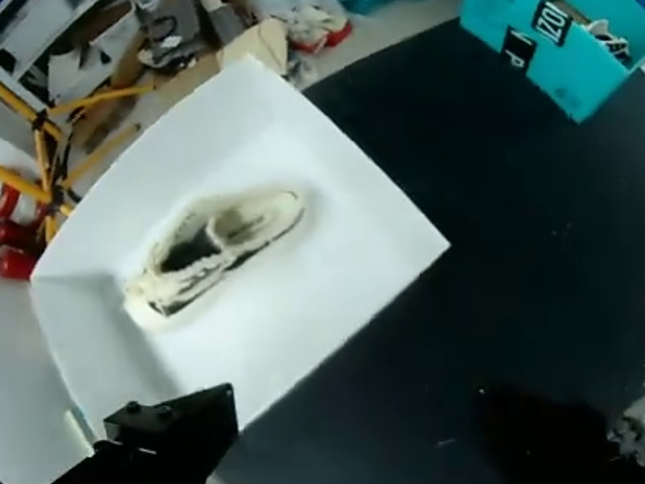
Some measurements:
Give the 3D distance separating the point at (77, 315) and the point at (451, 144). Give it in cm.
54.2cm

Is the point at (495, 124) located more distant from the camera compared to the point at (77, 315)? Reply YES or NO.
YES

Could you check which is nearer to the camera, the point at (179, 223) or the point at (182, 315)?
the point at (179, 223)

